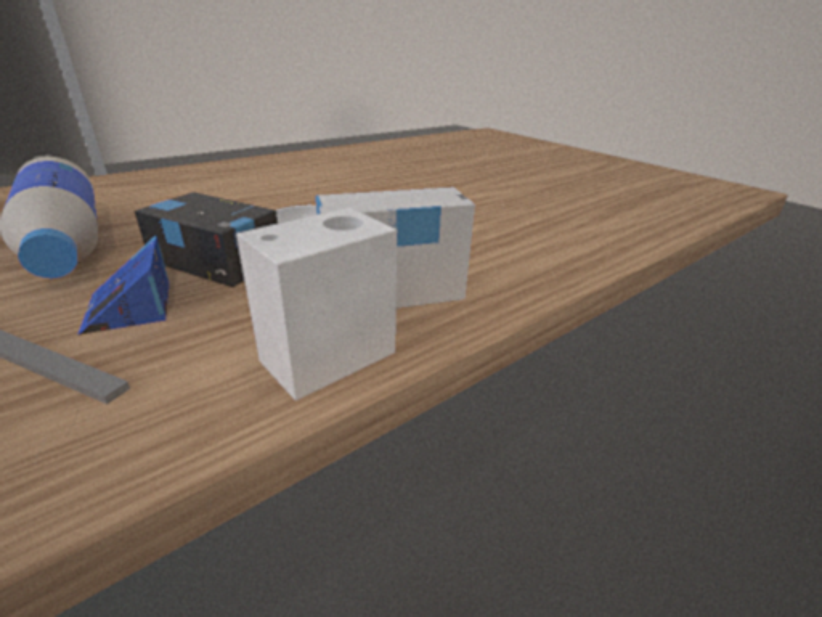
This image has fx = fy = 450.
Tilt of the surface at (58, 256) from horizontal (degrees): 90 degrees
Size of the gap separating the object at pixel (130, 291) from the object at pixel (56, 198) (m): 0.02 m
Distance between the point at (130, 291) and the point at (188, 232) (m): 0.06 m
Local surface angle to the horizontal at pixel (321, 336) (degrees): 90 degrees
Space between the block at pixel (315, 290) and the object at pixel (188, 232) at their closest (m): 0.09 m
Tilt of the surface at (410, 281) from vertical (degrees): 0 degrees
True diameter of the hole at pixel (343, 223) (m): 0.02 m
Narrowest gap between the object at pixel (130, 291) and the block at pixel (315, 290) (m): 0.08 m
